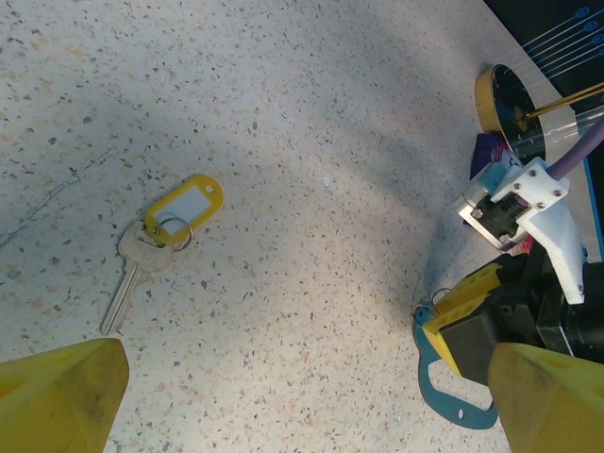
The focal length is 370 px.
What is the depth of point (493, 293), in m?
0.223
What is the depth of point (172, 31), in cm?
21.1
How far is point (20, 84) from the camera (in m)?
0.159
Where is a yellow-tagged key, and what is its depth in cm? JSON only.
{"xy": [195, 200], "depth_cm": 19.6}
